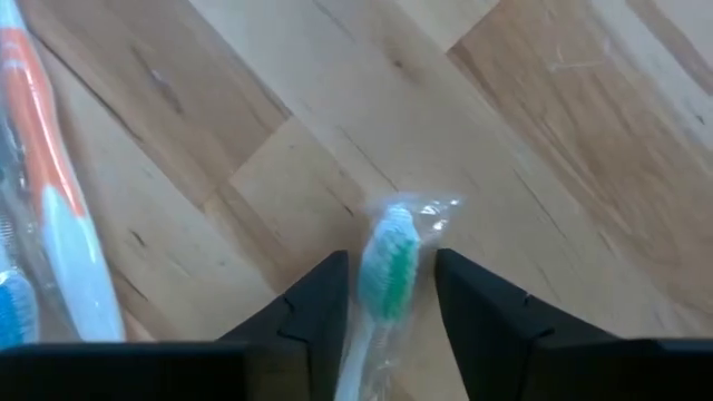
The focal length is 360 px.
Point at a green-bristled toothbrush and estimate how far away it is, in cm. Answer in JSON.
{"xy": [390, 257], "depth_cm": 10.2}
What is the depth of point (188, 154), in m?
0.113
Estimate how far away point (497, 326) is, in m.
0.067
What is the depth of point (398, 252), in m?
0.102
